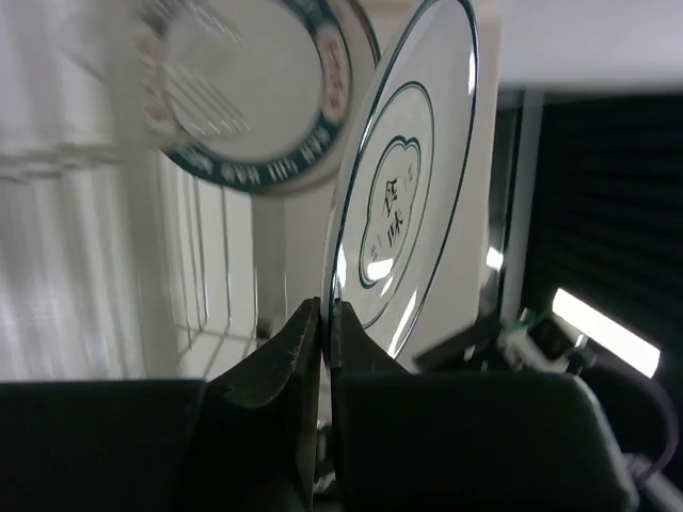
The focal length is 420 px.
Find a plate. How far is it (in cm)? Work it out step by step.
Position in the image: (250, 80)
Edges: (144, 96), (354, 96)
Span in pixels = 354 − 144 = 210 px
True span ≈ 17.0 cm
Distance = focal length × true span ÷ span in pixels = 420 × 17.0 ÷ 210 = 34.0 cm
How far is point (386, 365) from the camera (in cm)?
8.7
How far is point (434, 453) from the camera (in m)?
0.030
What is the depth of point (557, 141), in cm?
189.8
